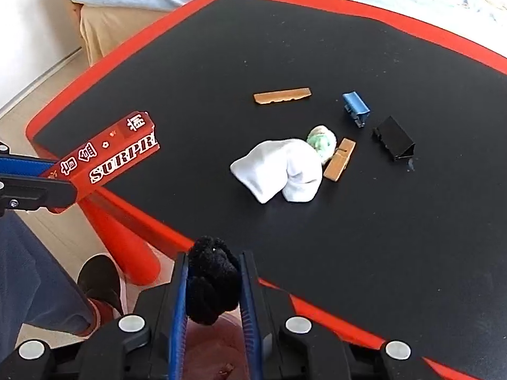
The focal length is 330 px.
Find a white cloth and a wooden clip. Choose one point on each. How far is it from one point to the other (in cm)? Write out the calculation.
White cloth: pixel (271, 167), depth: about 23.0 cm
Wooden clip: pixel (286, 95), depth: about 32.8 cm
Difference in the image plane: about 8.7 cm
Depth difference = 32.8 - 23.0 = 9.8 cm
Total distance = sqrt(difference in the image plane^2 + depth difference^2) = sqrt(8.7^2 + 9.8^2) = 13.1 cm
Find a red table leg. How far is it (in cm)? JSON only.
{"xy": [130, 251], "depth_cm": 61.5}
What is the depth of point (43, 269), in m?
0.373
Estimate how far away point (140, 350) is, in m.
0.072
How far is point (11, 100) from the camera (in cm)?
130.3
